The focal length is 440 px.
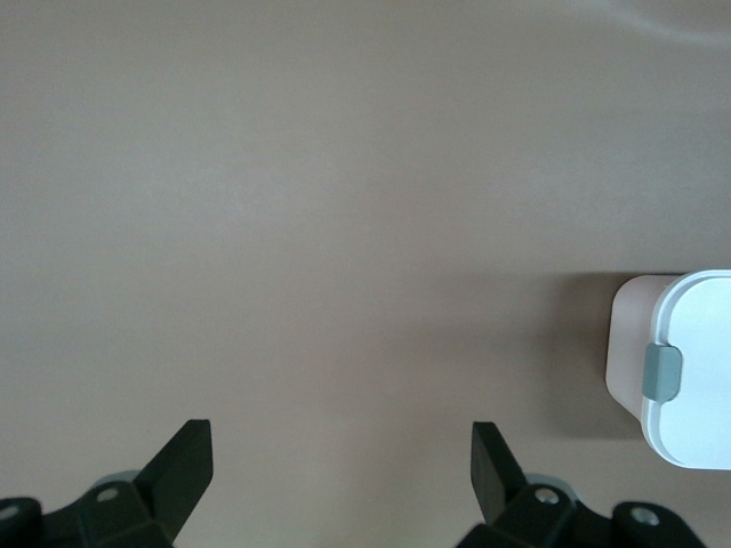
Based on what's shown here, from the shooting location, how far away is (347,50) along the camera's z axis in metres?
0.602

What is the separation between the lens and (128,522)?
0.306 ft

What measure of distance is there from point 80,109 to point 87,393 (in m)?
0.408

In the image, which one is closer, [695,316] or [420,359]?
[695,316]

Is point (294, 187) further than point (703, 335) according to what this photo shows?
Yes

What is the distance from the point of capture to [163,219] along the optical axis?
0.624 metres

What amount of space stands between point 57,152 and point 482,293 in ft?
2.071

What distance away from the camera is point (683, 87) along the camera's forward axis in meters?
0.616

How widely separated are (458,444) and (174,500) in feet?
2.014

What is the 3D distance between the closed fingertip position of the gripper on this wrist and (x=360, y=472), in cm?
56.3

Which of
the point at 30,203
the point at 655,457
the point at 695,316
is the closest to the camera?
the point at 695,316

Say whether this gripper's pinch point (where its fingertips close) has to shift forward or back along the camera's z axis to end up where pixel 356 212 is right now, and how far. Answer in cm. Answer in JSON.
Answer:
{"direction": "forward", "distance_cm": 46.4}

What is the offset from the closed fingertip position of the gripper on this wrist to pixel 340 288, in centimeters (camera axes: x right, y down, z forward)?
(-3.0, -4.9, 47.7)

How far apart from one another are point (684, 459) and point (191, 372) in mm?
658

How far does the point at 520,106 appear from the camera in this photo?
24.22 inches

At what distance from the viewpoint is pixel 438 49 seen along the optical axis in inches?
23.78

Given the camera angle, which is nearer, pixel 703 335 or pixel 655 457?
pixel 703 335

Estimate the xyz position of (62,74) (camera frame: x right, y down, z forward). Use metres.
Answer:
(-0.418, -0.278, 0.597)

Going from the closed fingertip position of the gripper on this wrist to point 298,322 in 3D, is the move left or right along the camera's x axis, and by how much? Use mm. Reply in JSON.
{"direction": "left", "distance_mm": 92}

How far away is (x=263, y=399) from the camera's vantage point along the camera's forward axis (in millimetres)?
659

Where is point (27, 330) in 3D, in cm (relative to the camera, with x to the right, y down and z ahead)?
(-49.7, 7.5, 63.9)

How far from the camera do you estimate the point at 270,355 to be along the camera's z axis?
0.651 m

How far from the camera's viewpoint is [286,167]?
24.36 inches

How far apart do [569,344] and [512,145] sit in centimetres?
30.4

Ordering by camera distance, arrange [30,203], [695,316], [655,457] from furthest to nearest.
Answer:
[655,457]
[30,203]
[695,316]

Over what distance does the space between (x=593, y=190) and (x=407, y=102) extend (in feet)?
0.965

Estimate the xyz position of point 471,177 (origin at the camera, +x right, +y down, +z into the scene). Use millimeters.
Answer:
(144, -144, 626)
